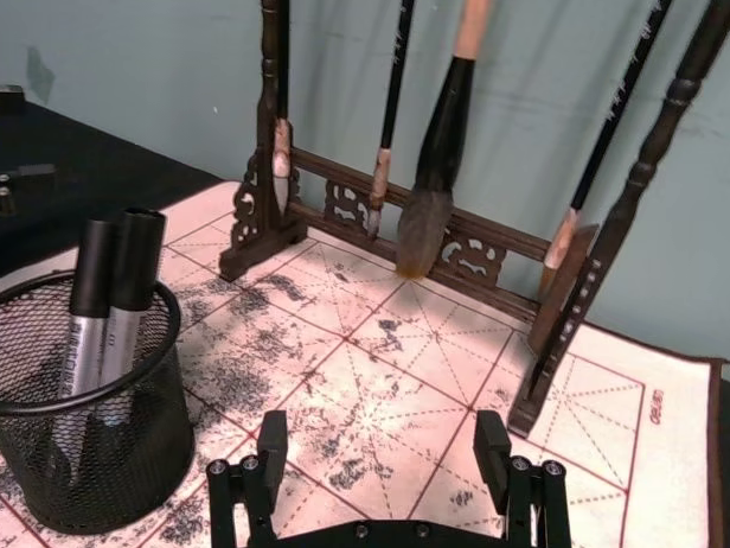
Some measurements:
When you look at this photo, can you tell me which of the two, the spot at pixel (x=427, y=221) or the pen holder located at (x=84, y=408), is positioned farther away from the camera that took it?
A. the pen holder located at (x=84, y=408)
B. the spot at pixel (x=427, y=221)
B
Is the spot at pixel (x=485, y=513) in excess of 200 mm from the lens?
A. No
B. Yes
B
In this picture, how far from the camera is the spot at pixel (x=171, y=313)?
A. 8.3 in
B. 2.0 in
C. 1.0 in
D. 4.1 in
A
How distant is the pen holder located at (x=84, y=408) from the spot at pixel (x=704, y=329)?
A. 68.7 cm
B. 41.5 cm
B
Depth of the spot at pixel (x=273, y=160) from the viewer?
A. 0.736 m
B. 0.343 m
B
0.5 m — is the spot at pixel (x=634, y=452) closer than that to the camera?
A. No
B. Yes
B
